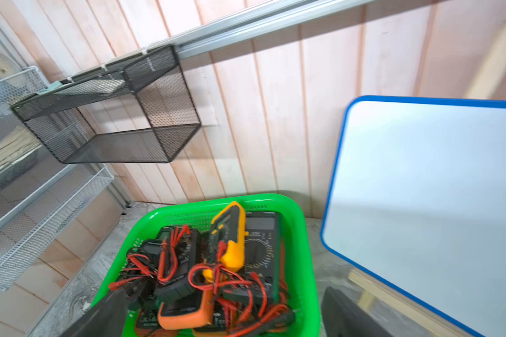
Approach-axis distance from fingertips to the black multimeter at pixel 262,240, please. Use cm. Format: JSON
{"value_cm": 22.4}
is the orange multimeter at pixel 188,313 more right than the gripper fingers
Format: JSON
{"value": false}
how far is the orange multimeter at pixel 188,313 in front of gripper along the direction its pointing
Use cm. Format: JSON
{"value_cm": 13.2}
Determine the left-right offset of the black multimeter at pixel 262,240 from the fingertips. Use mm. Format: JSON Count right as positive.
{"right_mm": 59}
